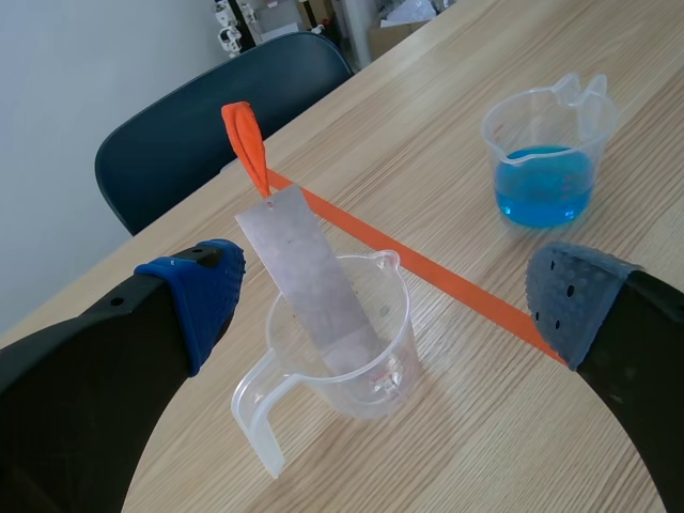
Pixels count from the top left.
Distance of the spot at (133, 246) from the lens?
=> around 53.2 cm
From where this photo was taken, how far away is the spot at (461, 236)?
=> around 37.9 cm
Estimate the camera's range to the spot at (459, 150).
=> around 46.1 cm
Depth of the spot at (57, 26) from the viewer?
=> around 110.0 cm
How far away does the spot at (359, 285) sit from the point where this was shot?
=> around 29.2 cm
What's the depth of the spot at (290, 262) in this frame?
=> around 27.4 cm
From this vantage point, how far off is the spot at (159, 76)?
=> around 140.1 cm
